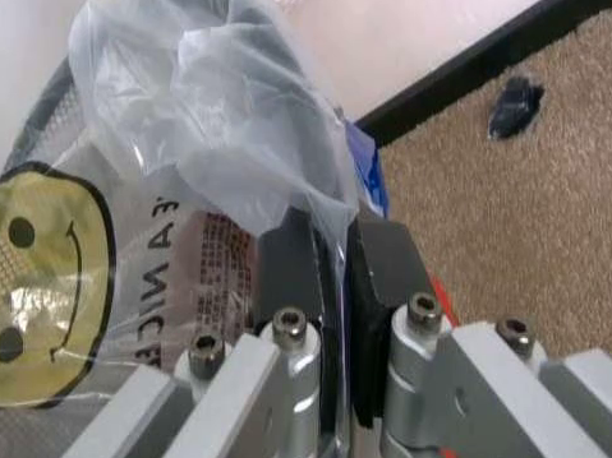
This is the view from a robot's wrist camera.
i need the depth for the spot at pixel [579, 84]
Depth: 426 mm.
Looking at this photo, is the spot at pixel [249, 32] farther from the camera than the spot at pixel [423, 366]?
yes
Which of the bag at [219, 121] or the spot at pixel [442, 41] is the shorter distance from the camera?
That's the bag at [219, 121].
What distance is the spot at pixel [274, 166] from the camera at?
I'd estimate 112 mm.
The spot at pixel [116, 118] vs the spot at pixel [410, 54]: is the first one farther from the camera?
no
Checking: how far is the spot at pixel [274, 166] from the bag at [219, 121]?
Somewhere around 22 mm.
